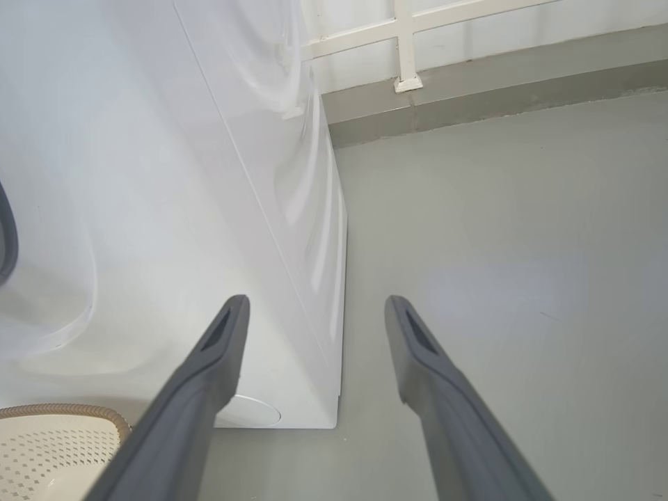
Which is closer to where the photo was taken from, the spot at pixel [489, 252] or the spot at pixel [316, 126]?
The spot at pixel [316, 126].
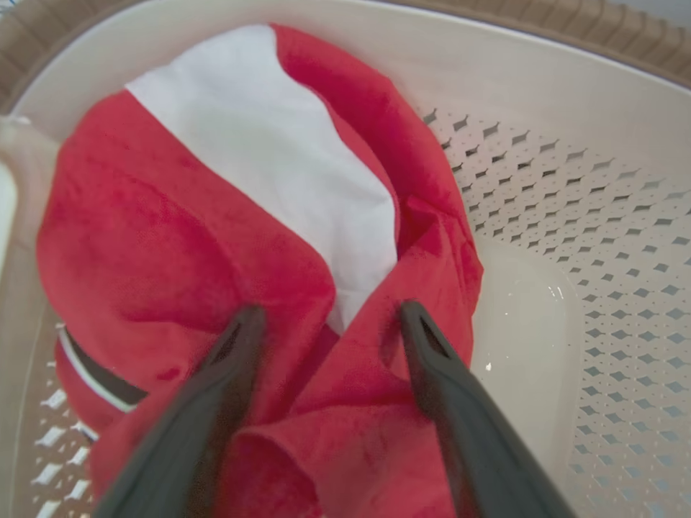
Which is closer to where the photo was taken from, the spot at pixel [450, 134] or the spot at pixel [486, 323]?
The spot at pixel [450, 134].
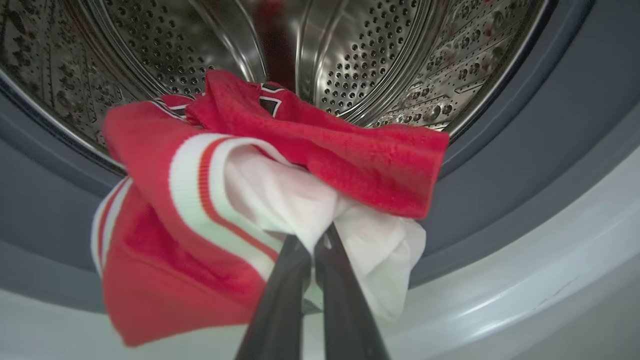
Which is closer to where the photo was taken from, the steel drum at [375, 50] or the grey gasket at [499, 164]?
The grey gasket.
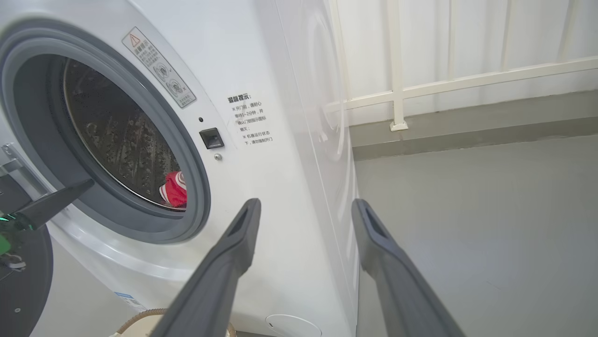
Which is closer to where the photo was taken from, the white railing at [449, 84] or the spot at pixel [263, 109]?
The spot at pixel [263, 109].
